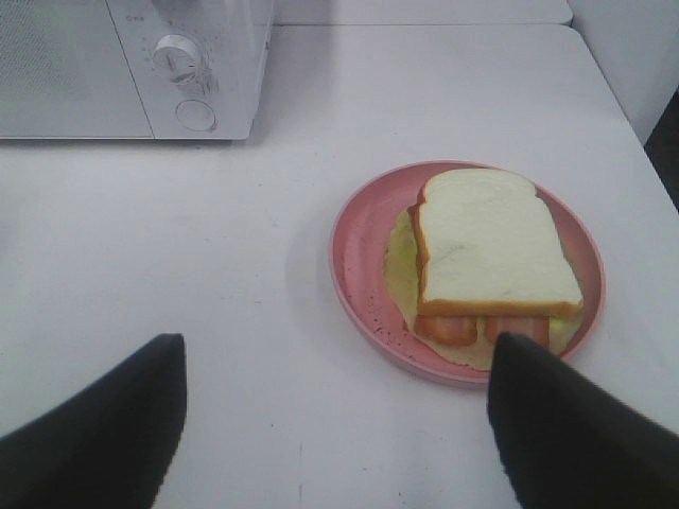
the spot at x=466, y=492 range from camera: 0.334 metres
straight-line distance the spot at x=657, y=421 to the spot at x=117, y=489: 0.383 metres
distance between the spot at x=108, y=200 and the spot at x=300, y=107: 0.221 metres
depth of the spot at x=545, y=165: 0.523 metres
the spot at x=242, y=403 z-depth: 0.370 metres
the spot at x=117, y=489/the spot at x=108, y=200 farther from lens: the spot at x=108, y=200
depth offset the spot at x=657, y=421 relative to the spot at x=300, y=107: -0.219 metres
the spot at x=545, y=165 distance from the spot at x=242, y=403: 0.361 metres
